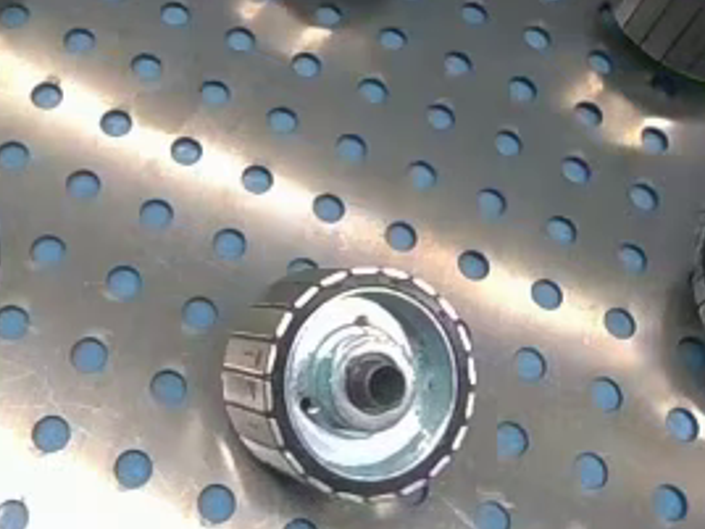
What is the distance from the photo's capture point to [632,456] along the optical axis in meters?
0.214

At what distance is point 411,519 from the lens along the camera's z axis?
197 millimetres

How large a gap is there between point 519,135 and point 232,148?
0.218 ft

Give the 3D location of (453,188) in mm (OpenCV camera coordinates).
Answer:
(22, -17, 231)

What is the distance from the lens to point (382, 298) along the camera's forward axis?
0.183 meters

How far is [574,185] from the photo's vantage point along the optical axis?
0.239 metres

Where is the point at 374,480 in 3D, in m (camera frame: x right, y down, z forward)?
(0.003, 0.035, 0.178)

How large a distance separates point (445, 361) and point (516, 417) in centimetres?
3.3

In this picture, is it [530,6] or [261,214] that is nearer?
[261,214]

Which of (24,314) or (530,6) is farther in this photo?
(530,6)

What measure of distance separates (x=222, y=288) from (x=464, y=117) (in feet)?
0.235

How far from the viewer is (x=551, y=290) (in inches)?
8.90

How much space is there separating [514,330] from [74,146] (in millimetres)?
98

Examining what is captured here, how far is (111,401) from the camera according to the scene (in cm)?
19.2

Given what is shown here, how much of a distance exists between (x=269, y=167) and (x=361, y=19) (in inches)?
1.89

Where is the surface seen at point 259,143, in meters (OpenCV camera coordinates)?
(-0.020, -0.026, 0.223)

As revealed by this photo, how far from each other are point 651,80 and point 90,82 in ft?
0.440

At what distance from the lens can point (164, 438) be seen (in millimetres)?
192

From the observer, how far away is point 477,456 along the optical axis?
20.5 cm

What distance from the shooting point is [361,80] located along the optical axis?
237mm
